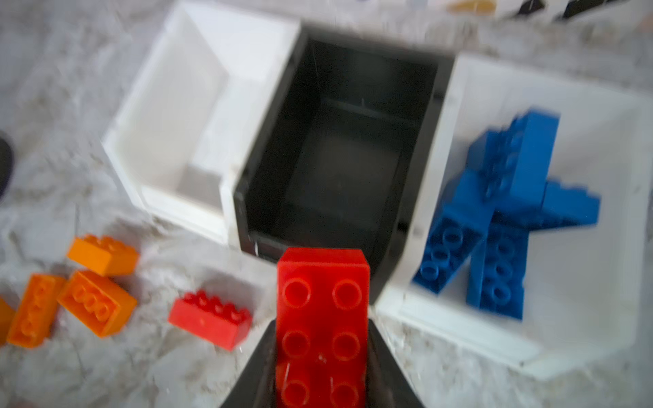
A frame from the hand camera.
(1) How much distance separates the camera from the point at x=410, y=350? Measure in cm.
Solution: about 19.8 centimetres
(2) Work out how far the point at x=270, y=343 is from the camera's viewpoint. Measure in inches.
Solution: about 3.1 inches
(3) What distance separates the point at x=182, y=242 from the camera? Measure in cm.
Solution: about 24.4 centimetres
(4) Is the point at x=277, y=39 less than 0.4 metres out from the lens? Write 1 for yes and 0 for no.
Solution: 1
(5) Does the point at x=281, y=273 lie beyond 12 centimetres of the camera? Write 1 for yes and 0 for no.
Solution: 0
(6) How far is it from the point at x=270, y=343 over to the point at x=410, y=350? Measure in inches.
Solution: about 6.7 inches
